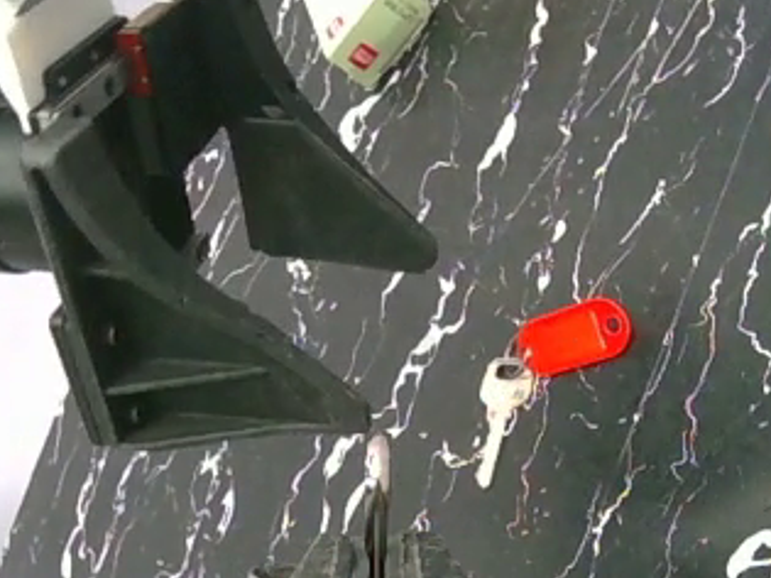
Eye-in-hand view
Query: Where would you grab the red-tagged key @ (588, 331), its left or right side, to pull it out toward the nearest side edge of the image?
Result: Right.
Query: If a printed copy of the photo were rotated by 180 degrees twice, where would the silver key @ (507, 380) be, left or right?
Result: Right.
